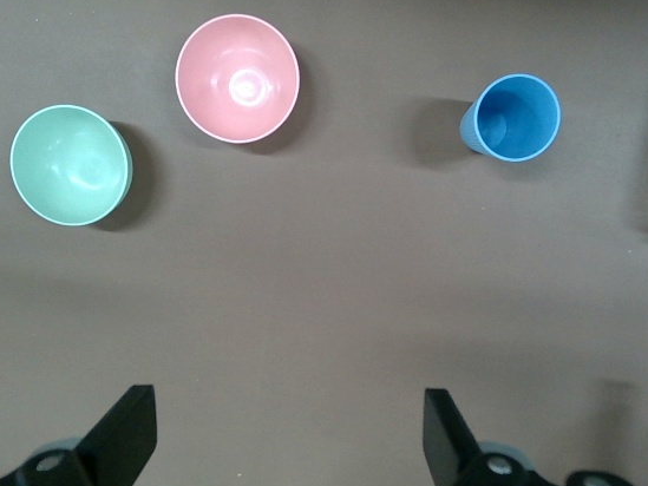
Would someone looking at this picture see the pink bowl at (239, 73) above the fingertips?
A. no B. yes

B.

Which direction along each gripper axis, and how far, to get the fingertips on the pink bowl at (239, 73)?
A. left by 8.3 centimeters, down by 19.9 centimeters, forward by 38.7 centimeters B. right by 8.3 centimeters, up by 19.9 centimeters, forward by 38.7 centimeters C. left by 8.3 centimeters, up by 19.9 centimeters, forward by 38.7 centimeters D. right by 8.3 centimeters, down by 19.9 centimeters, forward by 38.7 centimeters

C.

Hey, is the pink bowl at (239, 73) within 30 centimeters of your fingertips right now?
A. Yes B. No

B.

